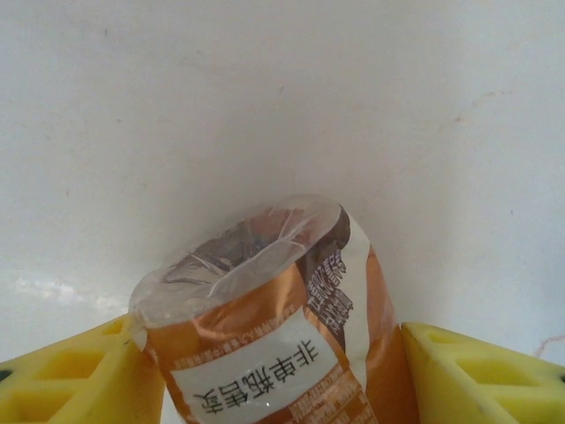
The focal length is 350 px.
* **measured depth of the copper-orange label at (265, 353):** 7 cm
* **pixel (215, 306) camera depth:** 7 cm
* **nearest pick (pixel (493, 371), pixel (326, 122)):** pixel (493, 371)
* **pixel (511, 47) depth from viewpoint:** 10 cm
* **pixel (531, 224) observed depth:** 12 cm
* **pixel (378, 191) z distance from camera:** 11 cm
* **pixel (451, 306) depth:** 12 cm
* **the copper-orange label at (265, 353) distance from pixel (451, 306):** 8 cm
